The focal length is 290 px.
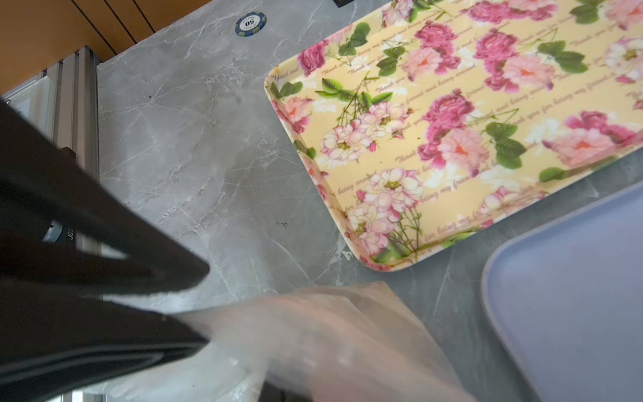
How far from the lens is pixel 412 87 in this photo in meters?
0.254

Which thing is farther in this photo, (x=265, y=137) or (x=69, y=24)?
(x=69, y=24)

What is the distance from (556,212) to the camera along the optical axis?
0.197 m

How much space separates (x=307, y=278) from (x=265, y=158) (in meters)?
0.109

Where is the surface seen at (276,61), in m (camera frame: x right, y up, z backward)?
(-0.050, 0.140, -0.310)

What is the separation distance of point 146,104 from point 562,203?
0.390m

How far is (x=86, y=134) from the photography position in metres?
0.317

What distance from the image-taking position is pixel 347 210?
0.705 feet

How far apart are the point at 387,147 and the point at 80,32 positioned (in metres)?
0.494

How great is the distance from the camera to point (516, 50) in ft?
0.830

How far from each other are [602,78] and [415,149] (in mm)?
132

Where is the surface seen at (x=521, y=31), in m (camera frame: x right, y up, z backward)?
(0.160, 0.128, -0.261)

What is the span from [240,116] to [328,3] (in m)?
0.167

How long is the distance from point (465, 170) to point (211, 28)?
34.2 centimetres

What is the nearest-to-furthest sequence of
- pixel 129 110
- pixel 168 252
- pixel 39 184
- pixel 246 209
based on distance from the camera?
1. pixel 39 184
2. pixel 168 252
3. pixel 246 209
4. pixel 129 110

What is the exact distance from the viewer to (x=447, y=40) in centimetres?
27.2

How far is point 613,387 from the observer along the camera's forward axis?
15.3cm

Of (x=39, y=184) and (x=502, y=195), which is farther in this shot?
(x=502, y=195)

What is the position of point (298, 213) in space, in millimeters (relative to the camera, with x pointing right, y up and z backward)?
(-20, -10, -224)

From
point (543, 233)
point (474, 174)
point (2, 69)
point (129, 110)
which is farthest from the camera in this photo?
point (2, 69)

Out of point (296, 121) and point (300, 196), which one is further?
point (296, 121)

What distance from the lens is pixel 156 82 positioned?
0.336 meters

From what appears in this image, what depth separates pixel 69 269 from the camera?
3.10 inches
